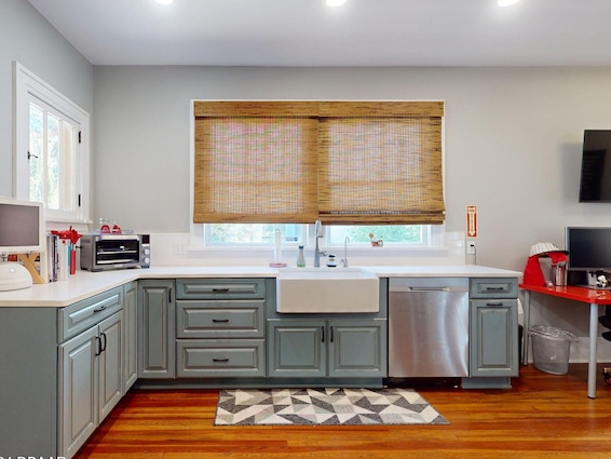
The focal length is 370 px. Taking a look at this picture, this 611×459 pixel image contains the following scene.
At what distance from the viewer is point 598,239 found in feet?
10.0

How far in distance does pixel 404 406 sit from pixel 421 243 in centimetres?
145

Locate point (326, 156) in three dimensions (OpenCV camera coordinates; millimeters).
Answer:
(189, -654, 3269)

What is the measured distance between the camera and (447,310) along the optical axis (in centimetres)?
271

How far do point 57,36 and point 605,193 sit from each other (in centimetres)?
457

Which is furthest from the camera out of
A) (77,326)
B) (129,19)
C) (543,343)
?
(543,343)

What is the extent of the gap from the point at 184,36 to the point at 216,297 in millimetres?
1981

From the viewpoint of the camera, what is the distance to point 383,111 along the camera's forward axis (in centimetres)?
327

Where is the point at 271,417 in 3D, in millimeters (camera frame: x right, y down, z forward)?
(-213, 1184, 2336)

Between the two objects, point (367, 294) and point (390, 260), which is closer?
point (367, 294)

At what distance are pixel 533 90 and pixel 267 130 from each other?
2.45m

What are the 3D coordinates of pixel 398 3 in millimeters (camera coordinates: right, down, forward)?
(613, -1481, 2392)

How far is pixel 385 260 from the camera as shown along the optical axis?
3296 mm

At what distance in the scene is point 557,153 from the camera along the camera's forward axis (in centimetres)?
330

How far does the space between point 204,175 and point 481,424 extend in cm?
278

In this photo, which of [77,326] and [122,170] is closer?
[77,326]

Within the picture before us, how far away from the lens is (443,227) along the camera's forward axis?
331 cm

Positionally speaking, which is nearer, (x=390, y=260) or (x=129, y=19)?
(x=129, y=19)

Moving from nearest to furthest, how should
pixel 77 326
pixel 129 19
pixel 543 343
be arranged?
pixel 77 326 < pixel 129 19 < pixel 543 343

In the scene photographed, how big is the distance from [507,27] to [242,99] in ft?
7.12

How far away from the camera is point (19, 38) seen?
232 centimetres

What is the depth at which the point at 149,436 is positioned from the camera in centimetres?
216

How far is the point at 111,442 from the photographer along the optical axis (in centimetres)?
211
